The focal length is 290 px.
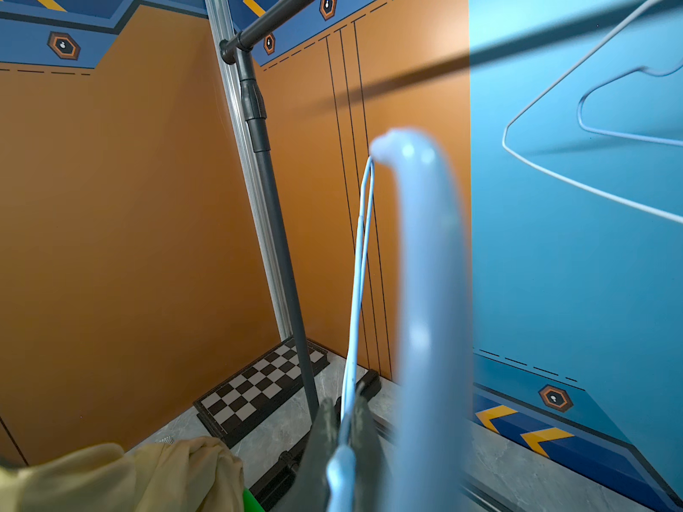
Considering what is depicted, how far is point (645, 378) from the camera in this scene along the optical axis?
39.9 cm

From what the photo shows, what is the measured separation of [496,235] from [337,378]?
521 mm

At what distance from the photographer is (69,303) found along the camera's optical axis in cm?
59.9

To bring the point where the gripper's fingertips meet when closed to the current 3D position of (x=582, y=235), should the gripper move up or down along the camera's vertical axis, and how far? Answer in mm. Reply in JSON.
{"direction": "up", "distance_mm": 76}

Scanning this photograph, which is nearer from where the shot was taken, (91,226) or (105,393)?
(91,226)

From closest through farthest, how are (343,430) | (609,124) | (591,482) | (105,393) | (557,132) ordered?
(343,430), (609,124), (557,132), (591,482), (105,393)

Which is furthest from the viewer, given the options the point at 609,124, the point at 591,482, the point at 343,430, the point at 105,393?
the point at 105,393

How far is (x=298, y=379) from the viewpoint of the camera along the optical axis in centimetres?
73.8

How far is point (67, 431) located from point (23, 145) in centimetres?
54.5

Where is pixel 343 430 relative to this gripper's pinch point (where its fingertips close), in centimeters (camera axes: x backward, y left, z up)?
(1.7, 0.1, 0.4)

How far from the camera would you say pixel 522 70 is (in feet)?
1.257

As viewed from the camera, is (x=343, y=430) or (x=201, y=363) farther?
(x=201, y=363)

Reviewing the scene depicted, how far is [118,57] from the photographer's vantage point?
23.93 inches

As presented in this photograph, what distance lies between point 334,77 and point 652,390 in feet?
2.324

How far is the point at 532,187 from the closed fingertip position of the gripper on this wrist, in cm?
44.9

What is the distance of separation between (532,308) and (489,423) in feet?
0.872

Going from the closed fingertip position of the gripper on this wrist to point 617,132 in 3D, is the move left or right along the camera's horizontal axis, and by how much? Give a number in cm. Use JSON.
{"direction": "right", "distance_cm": 33.5}

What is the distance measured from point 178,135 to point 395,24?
0.552 meters

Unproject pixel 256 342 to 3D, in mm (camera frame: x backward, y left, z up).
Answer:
(-930, 273, -259)

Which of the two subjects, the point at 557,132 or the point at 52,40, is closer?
the point at 557,132

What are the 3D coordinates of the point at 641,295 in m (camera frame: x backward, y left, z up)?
(-0.375, -0.396, -0.048)

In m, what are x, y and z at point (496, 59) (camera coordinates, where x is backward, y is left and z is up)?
(-0.398, -0.219, 0.258)

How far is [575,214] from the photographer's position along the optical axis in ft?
1.293

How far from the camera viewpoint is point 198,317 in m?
0.789

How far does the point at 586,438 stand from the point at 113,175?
3.330 ft

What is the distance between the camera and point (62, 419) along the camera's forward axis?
0.613 m

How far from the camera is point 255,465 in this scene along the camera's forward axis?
581mm
